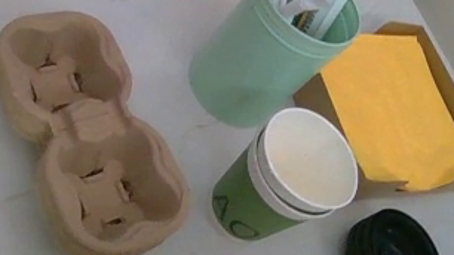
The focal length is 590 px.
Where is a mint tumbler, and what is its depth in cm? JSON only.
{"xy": [257, 61], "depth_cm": 54.4}
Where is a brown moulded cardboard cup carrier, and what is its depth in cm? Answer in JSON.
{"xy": [112, 184], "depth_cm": 48.4}
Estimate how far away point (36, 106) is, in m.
0.451
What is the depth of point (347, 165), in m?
0.476
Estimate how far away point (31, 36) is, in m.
0.494
